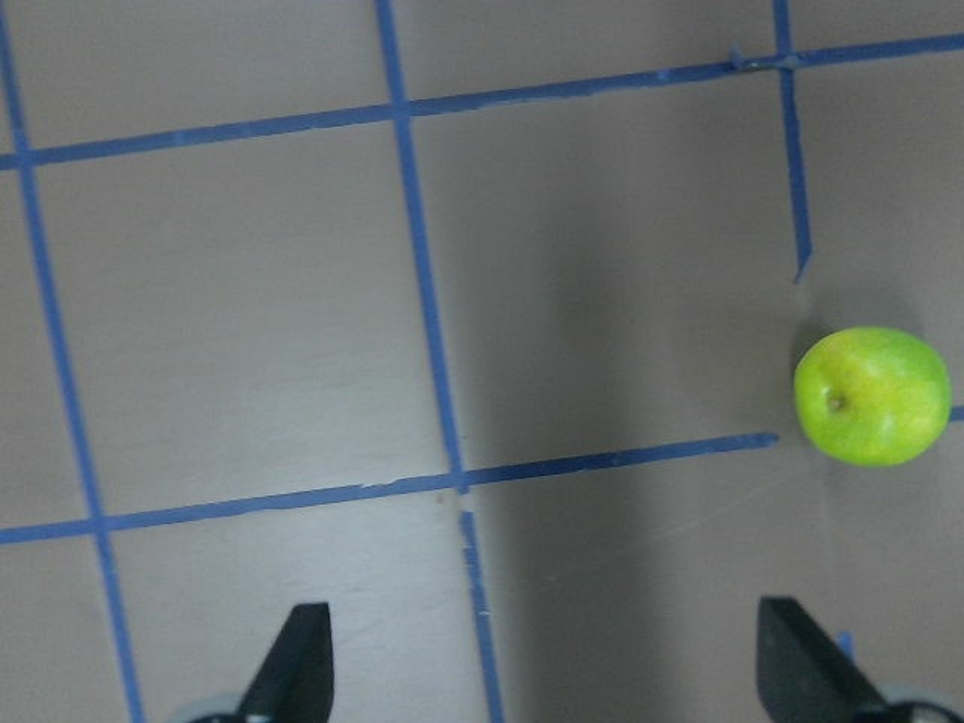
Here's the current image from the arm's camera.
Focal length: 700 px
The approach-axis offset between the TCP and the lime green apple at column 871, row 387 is 248 mm.
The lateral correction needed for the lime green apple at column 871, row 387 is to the right.
